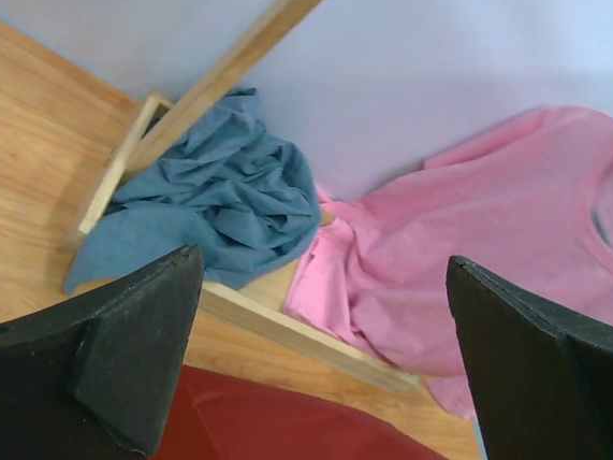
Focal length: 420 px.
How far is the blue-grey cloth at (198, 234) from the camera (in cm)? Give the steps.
Physical span ≈ 18.7 cm
Opposite edges: (143, 171), (243, 285)
Apparent span = sqrt((243 - 143)^2 + (285 - 171)^2) = 152 px
Distance from the camera = focal length * physical span / apparent span = 420 * 18.7 / 152 = 51.7 cm
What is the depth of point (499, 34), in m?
0.539
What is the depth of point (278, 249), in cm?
56.7
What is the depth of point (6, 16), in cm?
48.7
